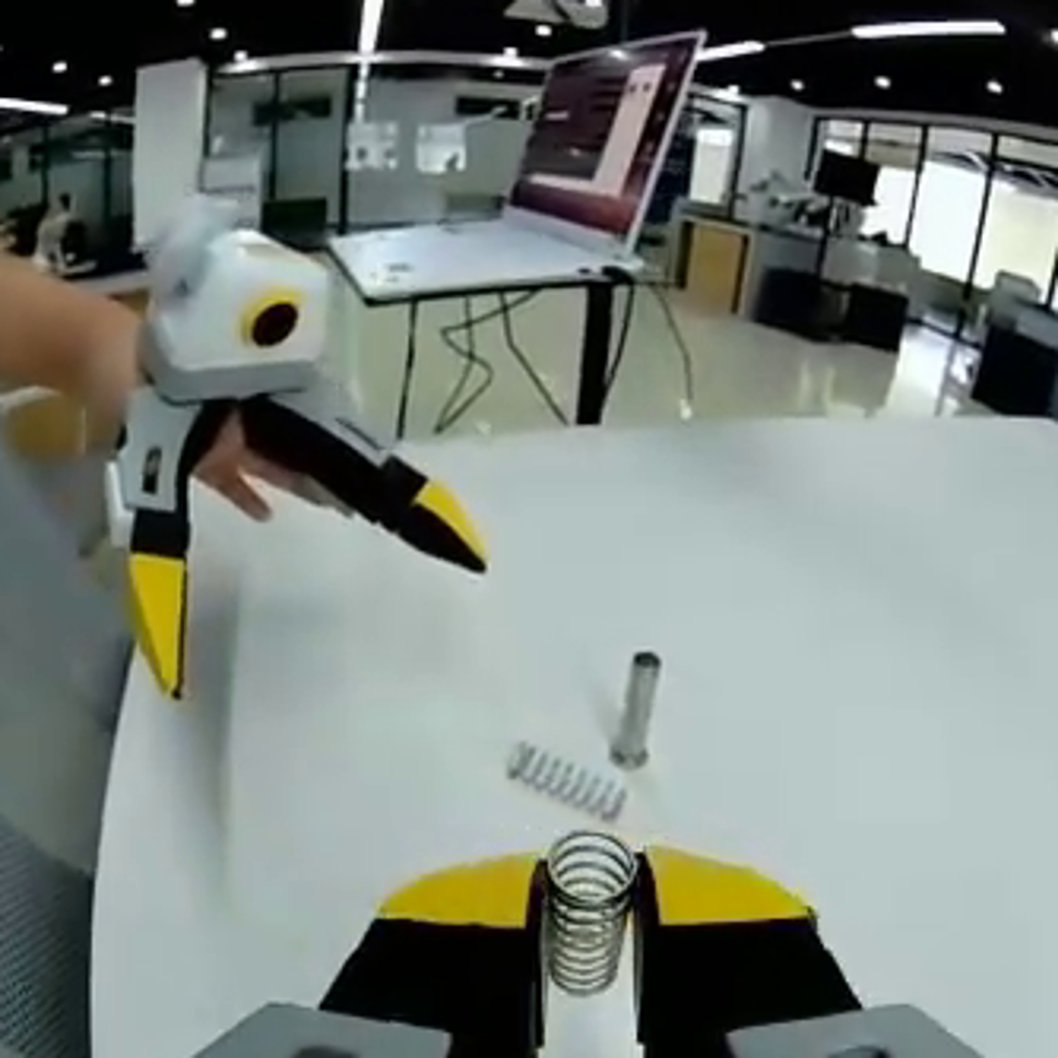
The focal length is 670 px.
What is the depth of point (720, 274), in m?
4.650
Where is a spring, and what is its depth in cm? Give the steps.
Position in the image: (536, 768)
Opposite edges: (510, 757), (621, 805)
Span in the image = √((621 − 510)² + (805 − 757)²) = 121 px
True span ≈ 5.2 cm
Depth = focal length × true span ÷ span in the image = 670 × 5.2 ÷ 121 = 28.8 cm
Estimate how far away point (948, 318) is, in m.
4.755
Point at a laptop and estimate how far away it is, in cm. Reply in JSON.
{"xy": [609, 115], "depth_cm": 59.4}
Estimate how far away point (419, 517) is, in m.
0.303
